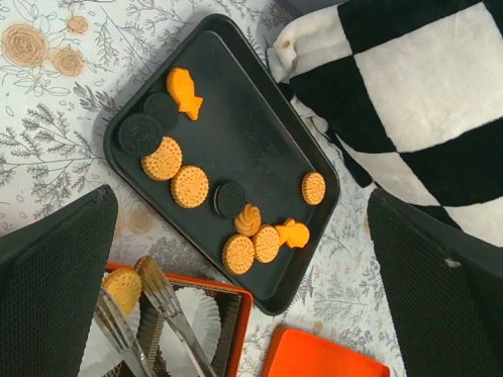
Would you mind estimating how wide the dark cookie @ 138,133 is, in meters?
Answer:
0.044m
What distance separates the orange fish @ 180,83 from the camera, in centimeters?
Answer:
48.5cm
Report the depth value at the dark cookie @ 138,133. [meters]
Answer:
0.441m
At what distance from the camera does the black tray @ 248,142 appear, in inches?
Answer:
22.6in
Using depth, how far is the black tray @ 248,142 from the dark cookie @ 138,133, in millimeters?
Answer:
173mm
